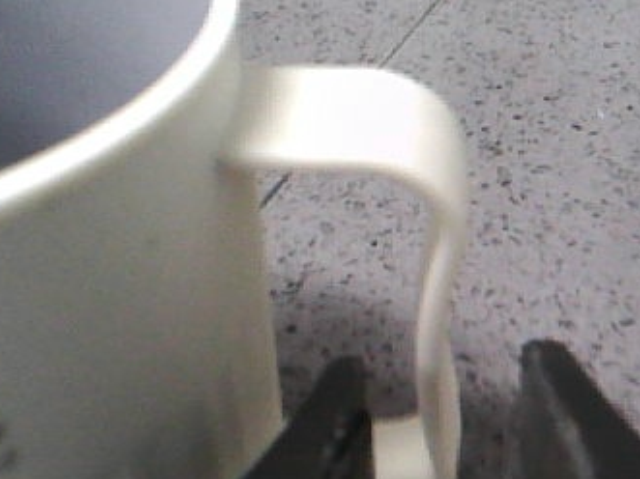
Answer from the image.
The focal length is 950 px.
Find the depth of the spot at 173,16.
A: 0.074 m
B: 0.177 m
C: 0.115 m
C
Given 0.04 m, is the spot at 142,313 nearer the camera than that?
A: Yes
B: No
B
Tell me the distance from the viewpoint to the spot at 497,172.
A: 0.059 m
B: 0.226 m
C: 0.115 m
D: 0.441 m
B
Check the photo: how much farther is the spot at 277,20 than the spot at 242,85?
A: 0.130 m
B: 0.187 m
B
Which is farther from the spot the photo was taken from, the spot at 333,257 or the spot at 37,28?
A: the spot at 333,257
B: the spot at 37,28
A
